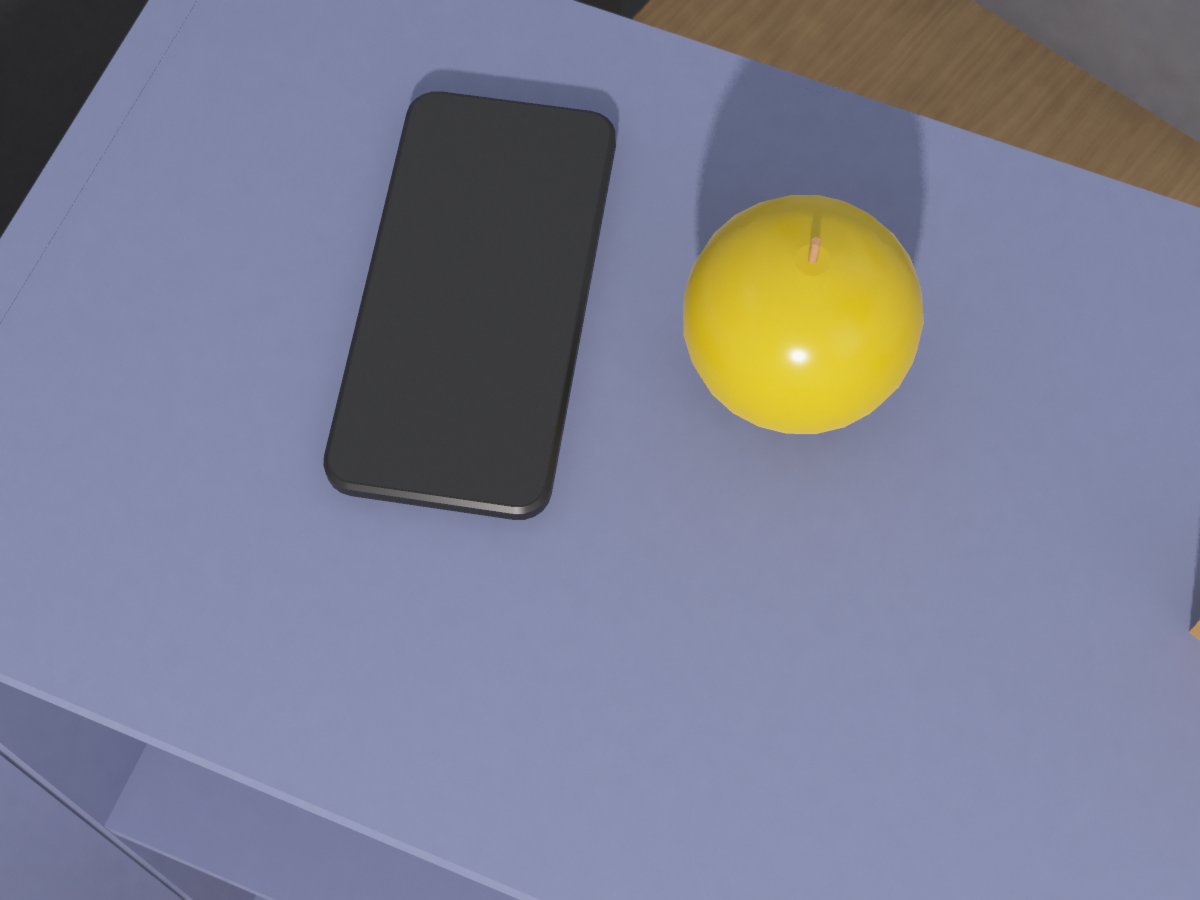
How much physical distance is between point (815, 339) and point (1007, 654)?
0.108 meters

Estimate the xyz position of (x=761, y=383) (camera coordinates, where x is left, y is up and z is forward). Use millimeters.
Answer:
(-45, 18, 506)

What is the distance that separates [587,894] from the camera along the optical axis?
0.495m

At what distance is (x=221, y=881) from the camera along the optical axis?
1.021m

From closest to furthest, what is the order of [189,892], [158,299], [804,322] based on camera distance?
[804,322]
[158,299]
[189,892]

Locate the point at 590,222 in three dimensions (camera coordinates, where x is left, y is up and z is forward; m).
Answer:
(0.003, 0.071, 0.570)

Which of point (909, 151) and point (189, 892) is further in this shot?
point (189, 892)

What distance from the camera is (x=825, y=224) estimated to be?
50.7cm

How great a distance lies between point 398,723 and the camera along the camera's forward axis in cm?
51.5

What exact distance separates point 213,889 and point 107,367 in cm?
52.9

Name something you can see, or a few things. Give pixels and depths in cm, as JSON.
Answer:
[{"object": "phone", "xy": [473, 307], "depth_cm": 55.9}]

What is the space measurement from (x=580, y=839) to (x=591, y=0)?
1.329 meters

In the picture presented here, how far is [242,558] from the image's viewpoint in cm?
53.5

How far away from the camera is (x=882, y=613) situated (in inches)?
20.73

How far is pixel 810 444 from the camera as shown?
1.799 ft

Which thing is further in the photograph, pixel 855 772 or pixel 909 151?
pixel 909 151

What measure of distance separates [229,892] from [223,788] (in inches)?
9.91

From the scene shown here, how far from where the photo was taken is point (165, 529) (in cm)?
53.9
